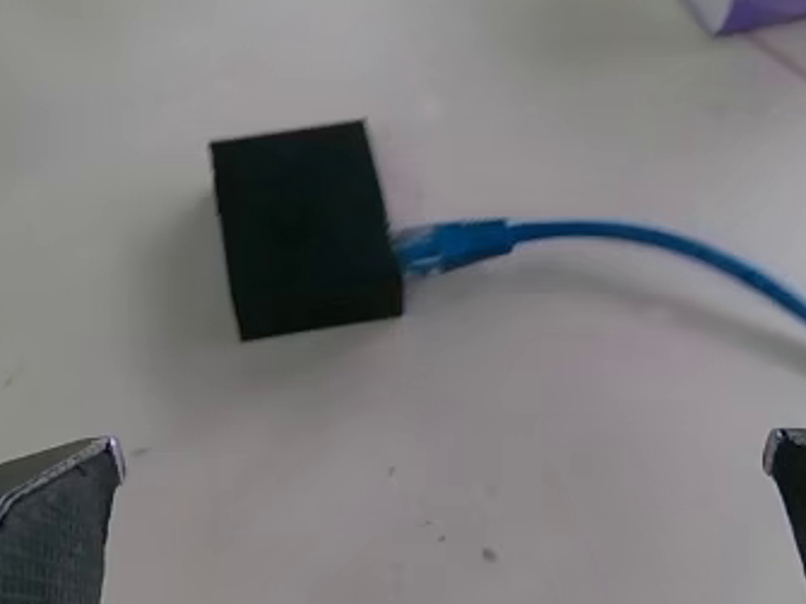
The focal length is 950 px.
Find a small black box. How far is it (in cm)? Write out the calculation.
Position in the image: (299, 193)
Endpoints: (225, 241), (387, 217)
Span in the image = √((387 - 225)² + (241 - 217)²) = 164 px
Real span ≈ 4.2 cm
Distance from the camera = focal length · real span / span in the image = 950 · 4.2 / 164 = 24.3 cm
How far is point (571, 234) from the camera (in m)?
0.259
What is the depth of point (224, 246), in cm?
24.5
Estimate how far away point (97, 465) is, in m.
0.094
